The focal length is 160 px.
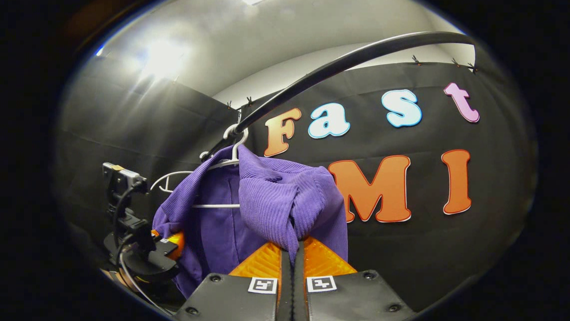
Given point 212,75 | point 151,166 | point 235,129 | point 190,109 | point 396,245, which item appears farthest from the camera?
point 212,75

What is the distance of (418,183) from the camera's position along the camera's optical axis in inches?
19.80

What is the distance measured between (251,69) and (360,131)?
1.950 metres

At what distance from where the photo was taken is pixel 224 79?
6.662 feet

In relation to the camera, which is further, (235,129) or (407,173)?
(407,173)

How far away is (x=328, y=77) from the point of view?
0.166 m

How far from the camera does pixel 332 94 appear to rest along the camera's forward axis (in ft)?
2.950

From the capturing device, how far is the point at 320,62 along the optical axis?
1.263 meters

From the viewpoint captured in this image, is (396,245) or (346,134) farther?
(346,134)

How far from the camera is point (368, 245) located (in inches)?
21.65

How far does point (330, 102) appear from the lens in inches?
34.96

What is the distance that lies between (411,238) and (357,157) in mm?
511

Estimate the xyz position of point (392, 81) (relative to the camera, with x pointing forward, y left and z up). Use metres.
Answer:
(0.682, -0.635, 0.543)

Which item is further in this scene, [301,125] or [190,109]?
[190,109]

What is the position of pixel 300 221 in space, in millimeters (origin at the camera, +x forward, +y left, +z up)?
(114, -12, -53)

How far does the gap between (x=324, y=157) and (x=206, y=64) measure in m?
2.158

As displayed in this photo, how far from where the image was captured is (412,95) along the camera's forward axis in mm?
596

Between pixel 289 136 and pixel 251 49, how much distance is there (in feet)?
5.212

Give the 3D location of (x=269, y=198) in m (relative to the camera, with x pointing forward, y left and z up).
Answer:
(0.130, 0.013, -0.036)

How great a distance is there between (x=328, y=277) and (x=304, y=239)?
2.23 inches

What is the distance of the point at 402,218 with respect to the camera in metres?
0.502

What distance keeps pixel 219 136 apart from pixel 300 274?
1.276 metres

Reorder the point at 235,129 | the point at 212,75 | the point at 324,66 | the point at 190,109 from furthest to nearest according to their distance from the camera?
the point at 212,75
the point at 190,109
the point at 235,129
the point at 324,66
